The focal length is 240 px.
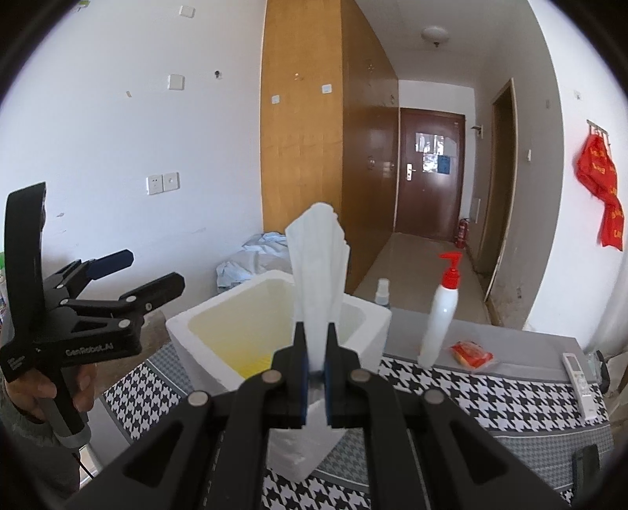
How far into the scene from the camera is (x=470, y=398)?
0.28 m

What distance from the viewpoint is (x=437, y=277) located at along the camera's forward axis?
7.494 feet

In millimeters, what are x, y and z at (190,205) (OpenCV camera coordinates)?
(-638, -316, 1093)

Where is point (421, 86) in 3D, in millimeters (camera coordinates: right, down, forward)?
(1615, -2730, 2603)

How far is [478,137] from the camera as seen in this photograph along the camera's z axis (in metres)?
2.38

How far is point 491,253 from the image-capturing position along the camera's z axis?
7.019ft

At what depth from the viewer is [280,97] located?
1.25 meters

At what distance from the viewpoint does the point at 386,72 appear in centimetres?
196.7

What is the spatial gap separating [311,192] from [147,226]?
95.8cm

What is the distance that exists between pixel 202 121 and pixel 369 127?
1.25 meters

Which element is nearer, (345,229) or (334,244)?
(334,244)

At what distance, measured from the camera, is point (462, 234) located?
3.03 meters

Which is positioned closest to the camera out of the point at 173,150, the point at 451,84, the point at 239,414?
the point at 239,414

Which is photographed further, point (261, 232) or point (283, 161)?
point (261, 232)

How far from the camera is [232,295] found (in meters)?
0.27

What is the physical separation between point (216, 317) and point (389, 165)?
2.86 meters

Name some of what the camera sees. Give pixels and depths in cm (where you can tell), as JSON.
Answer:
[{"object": "red hangings", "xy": [605, 196]}, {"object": "white foam sheet", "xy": [320, 267], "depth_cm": 12.7}]

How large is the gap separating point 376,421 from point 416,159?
3.81 m
